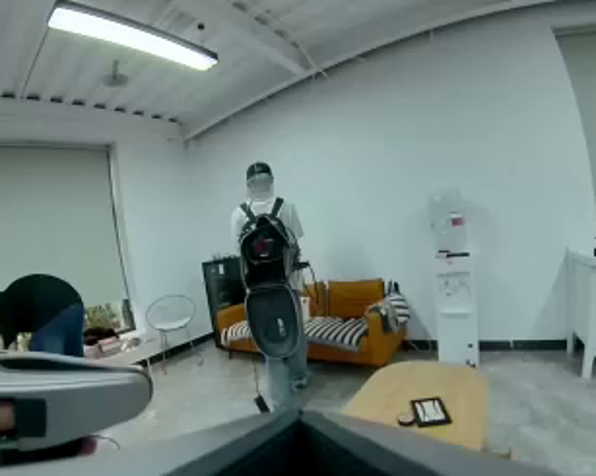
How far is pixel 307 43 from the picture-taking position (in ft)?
8.072

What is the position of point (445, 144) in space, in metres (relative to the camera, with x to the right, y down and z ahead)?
(1.169, -0.768, 2.175)

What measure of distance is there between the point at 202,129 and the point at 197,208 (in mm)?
990

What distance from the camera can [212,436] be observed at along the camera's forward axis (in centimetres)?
7.6

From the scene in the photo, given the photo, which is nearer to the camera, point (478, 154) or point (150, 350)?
point (478, 154)

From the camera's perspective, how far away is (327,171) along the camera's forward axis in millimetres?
2748

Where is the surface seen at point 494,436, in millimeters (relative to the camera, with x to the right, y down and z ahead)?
(981, 965, 1089)

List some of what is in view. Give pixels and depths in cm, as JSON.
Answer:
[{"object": "table", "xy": [449, 391], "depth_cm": 94.1}]

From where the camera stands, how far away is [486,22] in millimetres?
1907

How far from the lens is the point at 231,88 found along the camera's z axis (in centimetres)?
298.5

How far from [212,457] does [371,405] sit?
1.099 m

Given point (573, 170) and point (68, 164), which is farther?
point (68, 164)

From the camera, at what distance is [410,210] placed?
2350 millimetres

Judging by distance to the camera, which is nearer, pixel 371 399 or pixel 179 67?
pixel 371 399

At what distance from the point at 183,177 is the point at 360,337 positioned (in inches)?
112.32

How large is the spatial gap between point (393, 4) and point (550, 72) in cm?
132.3

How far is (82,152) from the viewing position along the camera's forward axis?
8.903 feet

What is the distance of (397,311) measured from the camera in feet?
6.723
